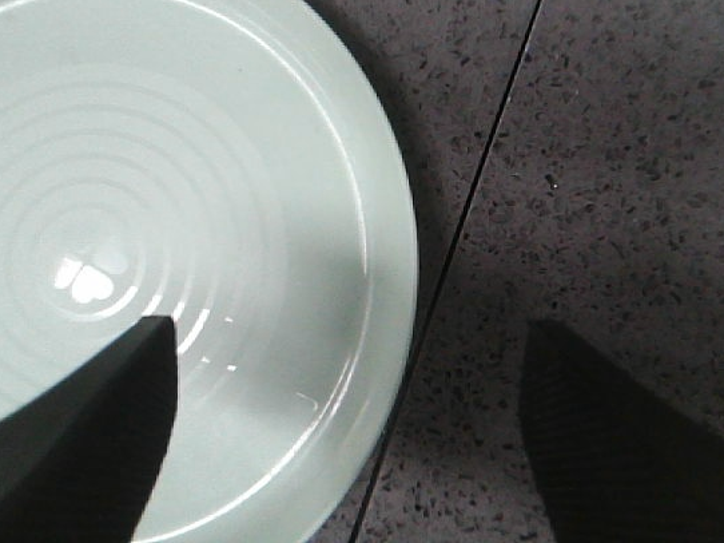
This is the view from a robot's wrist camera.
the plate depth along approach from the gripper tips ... 8.6 cm.
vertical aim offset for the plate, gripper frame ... Up: 1.8 cm.
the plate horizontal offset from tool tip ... Left: 5.6 cm.
